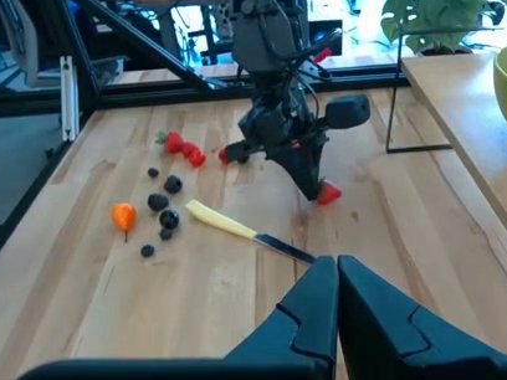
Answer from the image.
the dark berry near <170, 217> distance along gripper axis ... 37.2 cm
Euclidean distance to the knife from fingertips ... 42.9 cm
the dark berry near <170, 217> horizontal side vs hand ... left
